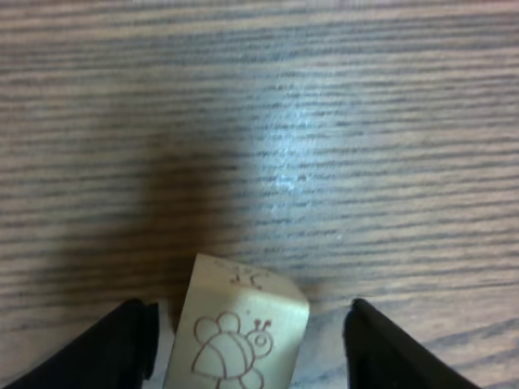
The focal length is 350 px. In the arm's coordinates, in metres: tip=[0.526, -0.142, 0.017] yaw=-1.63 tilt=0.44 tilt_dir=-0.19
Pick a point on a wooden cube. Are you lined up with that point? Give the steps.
Wooden cube: at (244, 312)
Where the gripper would land: (233, 319)
Error right in the picture ~ 0.003 m
Error up in the picture ~ 0.006 m
Picture right, in the arm's axes = (cos(yaw), sin(yaw)) = (cos(-1.63), sin(-1.63)) = (-0.059, -0.998)
Picture up, in the arm's axes = (-sin(yaw), cos(yaw)) = (0.998, -0.059)
Move = error right * picture right + error up * picture up = 0.003 * (-0.059, -0.998) + 0.006 * (0.998, -0.059) = (0.006, -0.003) m
Goal = tip + move = (0.526, -0.142) + (0.006, -0.003) = (0.532, -0.145) m
Distance to move = sqrt(0.006**2 + (-0.003)**2) = 0.007 m
Lined up (within 0.02 m)? 0.007 < 0.02, so yes
